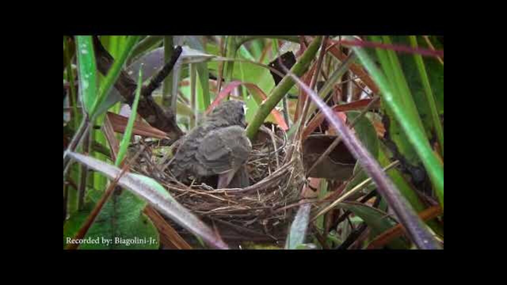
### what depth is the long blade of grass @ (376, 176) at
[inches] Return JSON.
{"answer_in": 18.1}

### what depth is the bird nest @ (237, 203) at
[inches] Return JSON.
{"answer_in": 21.9}

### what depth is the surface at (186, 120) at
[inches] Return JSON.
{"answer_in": 22.9}

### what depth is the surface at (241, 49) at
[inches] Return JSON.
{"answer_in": 22.5}

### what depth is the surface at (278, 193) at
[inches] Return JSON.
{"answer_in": 22.0}

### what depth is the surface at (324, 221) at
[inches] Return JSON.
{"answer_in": 21.9}

